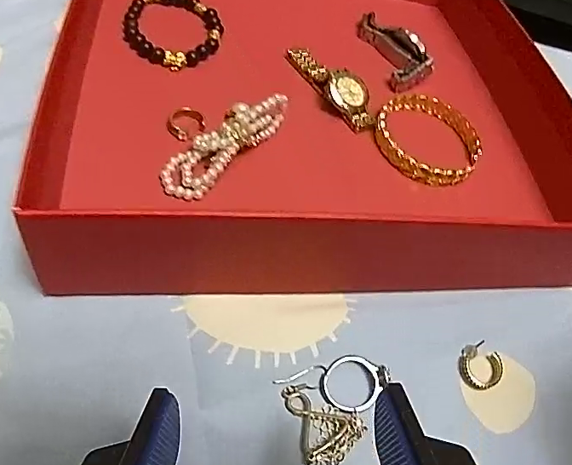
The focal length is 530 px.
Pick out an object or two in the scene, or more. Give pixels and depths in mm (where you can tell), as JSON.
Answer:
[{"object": "red box", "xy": [320, 258], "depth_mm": 174}, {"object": "dangly earring", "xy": [328, 428], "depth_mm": 168}, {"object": "gold chain bangle", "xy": [428, 140]}, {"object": "silver ring", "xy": [351, 381]}, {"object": "steel watch", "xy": [397, 45], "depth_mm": 294}, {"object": "pearl strand", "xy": [222, 147]}]

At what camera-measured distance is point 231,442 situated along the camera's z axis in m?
0.159

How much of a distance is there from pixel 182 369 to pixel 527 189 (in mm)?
198

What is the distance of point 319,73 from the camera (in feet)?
0.880

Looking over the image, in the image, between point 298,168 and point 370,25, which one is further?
point 370,25

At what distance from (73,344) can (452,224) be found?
0.132 metres

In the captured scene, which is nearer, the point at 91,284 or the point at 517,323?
the point at 91,284

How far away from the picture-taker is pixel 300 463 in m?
0.158

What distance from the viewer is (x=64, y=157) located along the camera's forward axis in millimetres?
200

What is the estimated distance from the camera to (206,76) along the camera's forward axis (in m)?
0.257

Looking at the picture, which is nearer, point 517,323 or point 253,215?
point 253,215

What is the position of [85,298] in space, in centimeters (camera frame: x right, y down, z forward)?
(-7.1, 2.3, 17.6)

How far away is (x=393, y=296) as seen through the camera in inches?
7.99

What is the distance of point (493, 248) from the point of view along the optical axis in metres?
0.183

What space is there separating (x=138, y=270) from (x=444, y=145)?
17.2cm

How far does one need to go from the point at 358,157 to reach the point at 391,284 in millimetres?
72

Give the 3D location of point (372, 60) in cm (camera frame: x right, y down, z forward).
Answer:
(5.0, -10.1, 29.5)

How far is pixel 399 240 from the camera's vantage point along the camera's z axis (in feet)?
0.559
